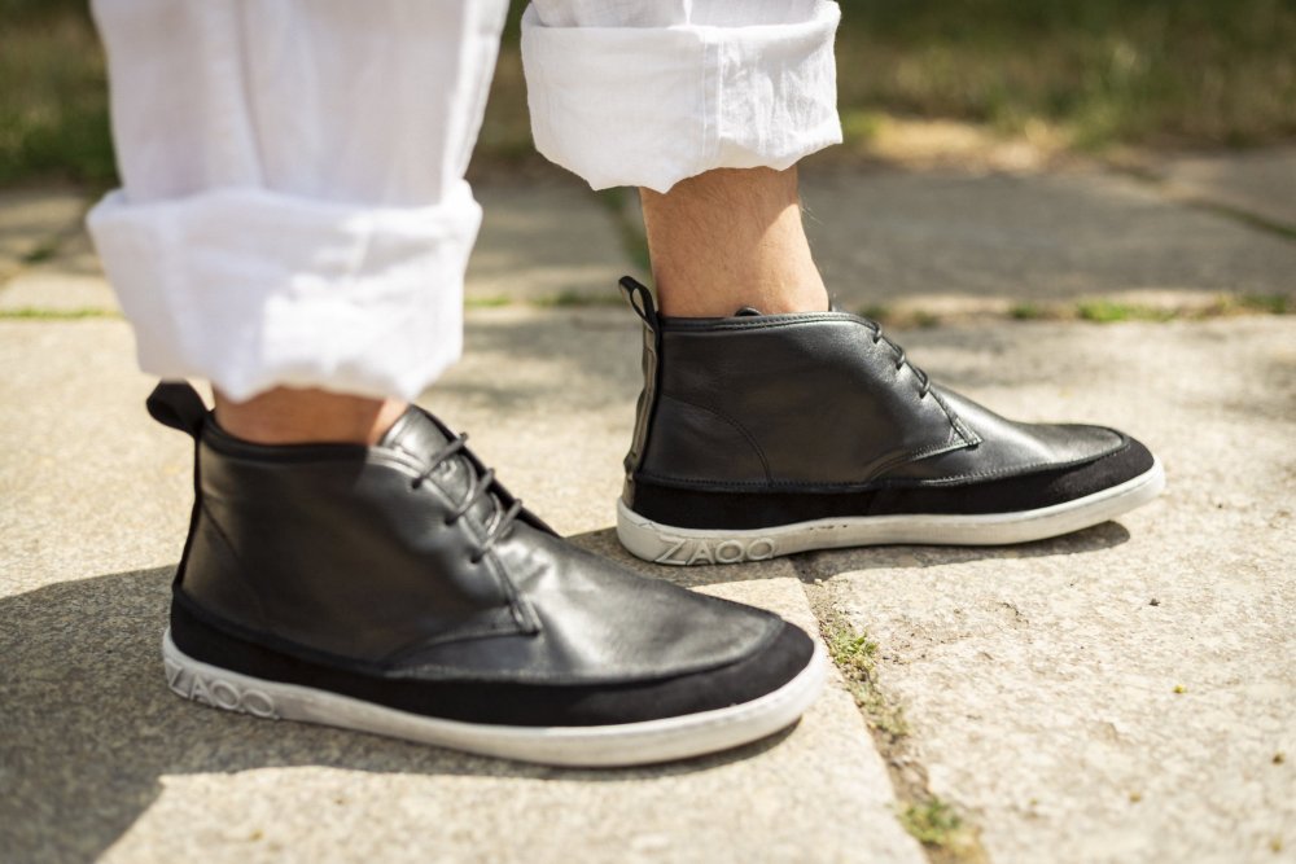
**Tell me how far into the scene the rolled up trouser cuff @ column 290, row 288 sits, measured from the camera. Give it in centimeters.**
From the viewpoint of this photo, the rolled up trouser cuff @ column 290, row 288 is 75.7 cm away.

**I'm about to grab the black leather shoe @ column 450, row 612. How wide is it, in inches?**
The width across the black leather shoe @ column 450, row 612 works out to 4.7 in.

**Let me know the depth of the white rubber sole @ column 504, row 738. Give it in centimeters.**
The estimated depth of the white rubber sole @ column 504, row 738 from the camera is 82.8 cm.

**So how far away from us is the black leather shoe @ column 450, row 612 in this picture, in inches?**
Relative to the camera, the black leather shoe @ column 450, row 612 sits at a depth of 33.2 in.

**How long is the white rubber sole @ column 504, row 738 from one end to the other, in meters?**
At full length, the white rubber sole @ column 504, row 738 measures close to 0.270 m.

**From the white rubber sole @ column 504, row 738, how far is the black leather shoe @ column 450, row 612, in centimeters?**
As the crow flies, the white rubber sole @ column 504, row 738 to the black leather shoe @ column 450, row 612 is 6.1 cm.

